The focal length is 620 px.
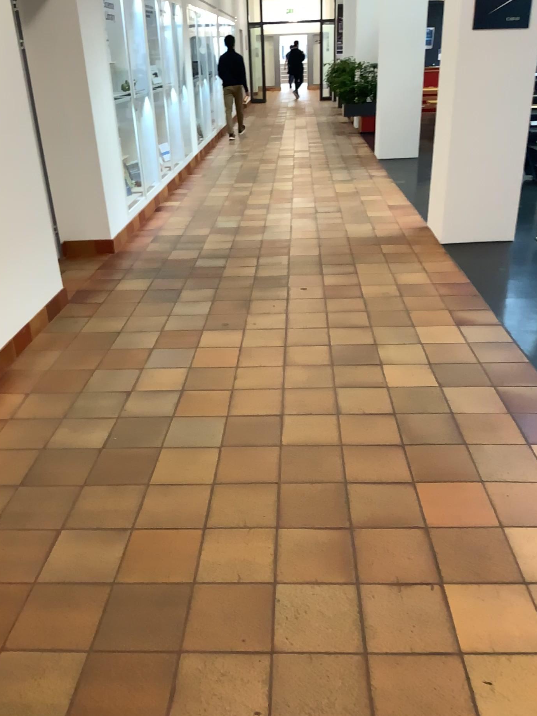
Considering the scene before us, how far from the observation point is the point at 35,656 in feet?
5.65

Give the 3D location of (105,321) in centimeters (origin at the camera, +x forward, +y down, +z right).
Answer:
(394, -23, -104)

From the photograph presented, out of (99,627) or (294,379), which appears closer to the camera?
(99,627)

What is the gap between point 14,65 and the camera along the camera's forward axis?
11.0ft

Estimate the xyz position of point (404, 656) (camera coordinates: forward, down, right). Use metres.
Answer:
(1.68, 0.80, 0.36)

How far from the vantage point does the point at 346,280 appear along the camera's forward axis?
4432 millimetres

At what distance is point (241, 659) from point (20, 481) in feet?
4.02

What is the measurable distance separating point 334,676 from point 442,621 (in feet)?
1.17

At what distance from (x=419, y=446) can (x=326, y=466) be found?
409 mm

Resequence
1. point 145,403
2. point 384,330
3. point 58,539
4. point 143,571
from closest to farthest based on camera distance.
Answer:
point 143,571 → point 58,539 → point 145,403 → point 384,330

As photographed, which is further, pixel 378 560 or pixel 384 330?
pixel 384 330

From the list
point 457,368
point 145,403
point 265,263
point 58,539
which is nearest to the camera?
point 58,539

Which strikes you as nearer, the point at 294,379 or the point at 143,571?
the point at 143,571

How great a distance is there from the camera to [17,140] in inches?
135

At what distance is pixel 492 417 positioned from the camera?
274 cm

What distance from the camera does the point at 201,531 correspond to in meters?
2.15

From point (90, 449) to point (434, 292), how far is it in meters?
2.56

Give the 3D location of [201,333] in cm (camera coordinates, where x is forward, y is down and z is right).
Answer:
(371, -15, -40)

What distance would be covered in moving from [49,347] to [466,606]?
2697 mm

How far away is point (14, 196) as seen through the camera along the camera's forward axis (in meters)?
3.47

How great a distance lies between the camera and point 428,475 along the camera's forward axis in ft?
7.84

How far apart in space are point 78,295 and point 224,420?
81.6 inches

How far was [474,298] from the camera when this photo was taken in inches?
161
